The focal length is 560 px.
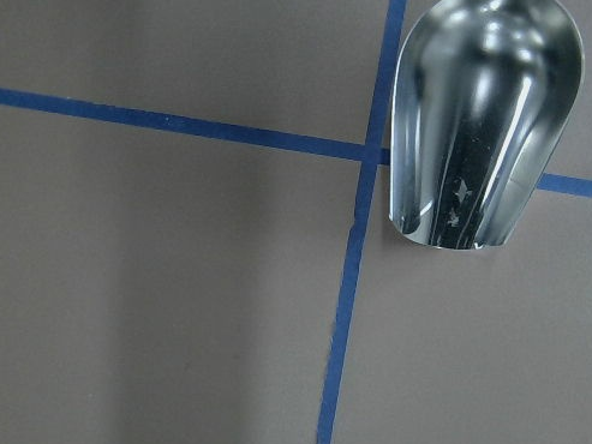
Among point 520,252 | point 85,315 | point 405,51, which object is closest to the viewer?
point 405,51

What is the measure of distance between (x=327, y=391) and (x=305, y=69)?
0.202 metres

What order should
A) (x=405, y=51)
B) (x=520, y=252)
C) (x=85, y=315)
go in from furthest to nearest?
(x=85, y=315), (x=520, y=252), (x=405, y=51)

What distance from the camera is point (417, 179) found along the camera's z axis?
319 mm

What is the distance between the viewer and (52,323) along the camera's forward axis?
360 millimetres

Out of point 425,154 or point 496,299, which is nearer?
point 425,154

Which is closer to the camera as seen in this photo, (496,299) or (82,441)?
(496,299)

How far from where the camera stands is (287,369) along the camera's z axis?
0.351m

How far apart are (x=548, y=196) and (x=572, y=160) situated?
2.6 centimetres

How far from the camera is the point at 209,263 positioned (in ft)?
1.151

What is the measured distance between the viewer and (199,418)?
0.357m

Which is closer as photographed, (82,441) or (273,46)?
(273,46)

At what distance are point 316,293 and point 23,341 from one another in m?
0.191

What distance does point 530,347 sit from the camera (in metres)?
0.340

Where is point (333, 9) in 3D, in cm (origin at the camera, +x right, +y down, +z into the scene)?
(2.2, -12.8, 33.6)

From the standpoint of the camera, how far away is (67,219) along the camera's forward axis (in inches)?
13.99

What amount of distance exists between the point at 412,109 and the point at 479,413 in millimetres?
194

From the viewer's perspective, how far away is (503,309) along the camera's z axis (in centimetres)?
33.9

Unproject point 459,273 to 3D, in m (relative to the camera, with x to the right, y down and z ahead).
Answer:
(0.101, 0.032, 0.340)

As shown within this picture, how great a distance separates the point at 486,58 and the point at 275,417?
249 mm

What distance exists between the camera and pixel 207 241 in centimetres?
35.0

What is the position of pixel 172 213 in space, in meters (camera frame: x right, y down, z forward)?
(-0.077, -0.006, 0.351)

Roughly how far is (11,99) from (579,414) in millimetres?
406
